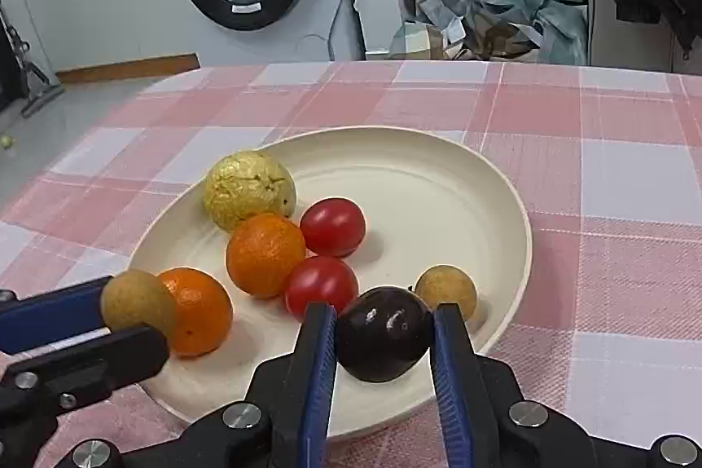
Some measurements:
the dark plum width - 3 centimetres.
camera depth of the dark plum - 12 centimetres.
